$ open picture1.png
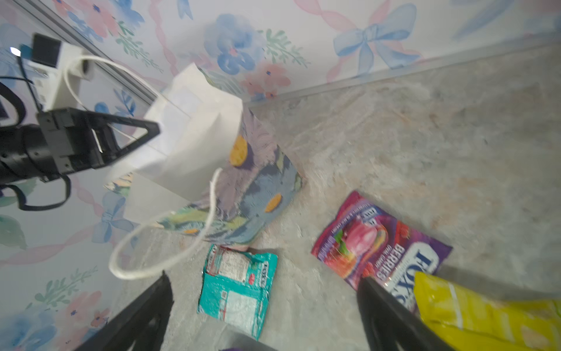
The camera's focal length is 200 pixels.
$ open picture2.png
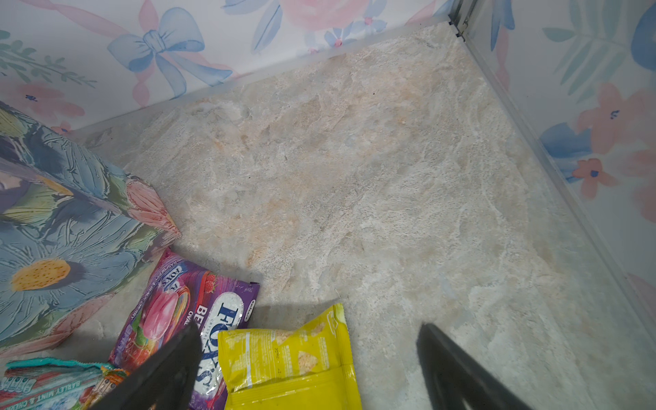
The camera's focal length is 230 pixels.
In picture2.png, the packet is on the left.
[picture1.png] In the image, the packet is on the right.
